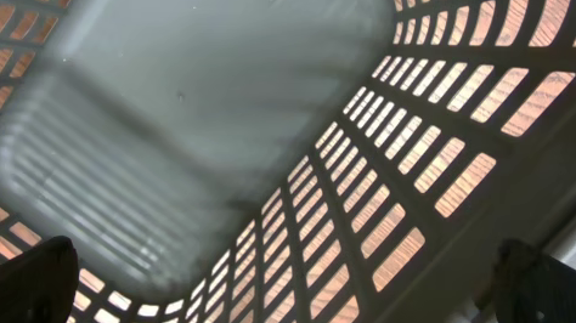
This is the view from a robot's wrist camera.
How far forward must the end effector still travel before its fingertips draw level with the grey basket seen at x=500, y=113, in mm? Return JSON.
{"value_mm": 65}
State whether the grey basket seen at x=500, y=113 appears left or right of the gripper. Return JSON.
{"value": "right"}
